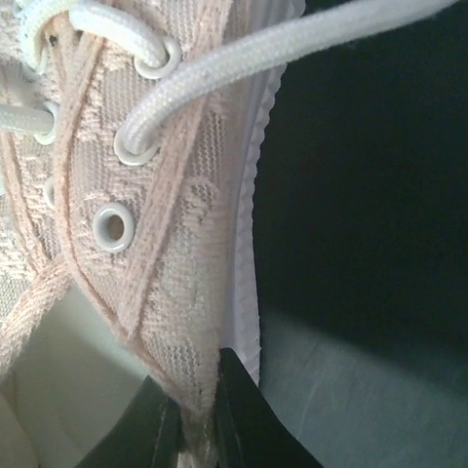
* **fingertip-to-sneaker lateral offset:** 0.6 inches left
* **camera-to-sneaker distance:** 2.7 inches
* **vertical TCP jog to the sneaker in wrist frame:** 2.4 inches up
